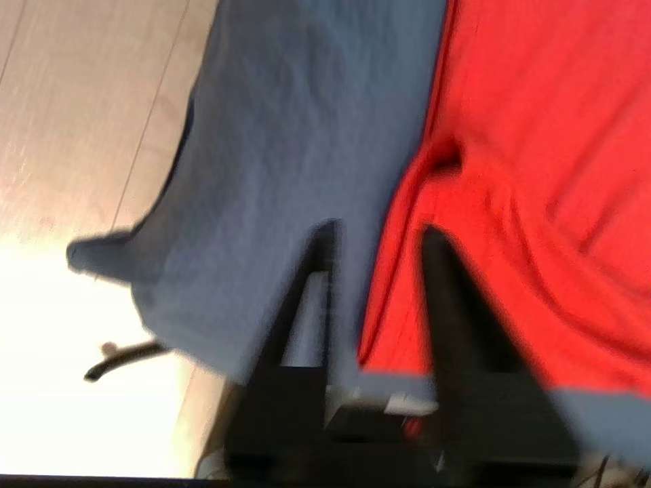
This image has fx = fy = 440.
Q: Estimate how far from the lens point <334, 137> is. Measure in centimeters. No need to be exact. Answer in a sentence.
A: The depth at point <334, 137> is 22 cm.
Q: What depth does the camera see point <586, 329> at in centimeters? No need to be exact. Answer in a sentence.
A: The depth at point <586, 329> is 28 cm.
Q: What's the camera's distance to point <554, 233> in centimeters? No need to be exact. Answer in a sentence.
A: The camera is separated from point <554, 233> by 25 cm.
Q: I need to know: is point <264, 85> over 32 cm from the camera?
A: No.
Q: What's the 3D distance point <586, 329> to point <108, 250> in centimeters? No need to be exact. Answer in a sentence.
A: The actual distance between point <586, 329> and point <108, 250> is close to 32 cm.
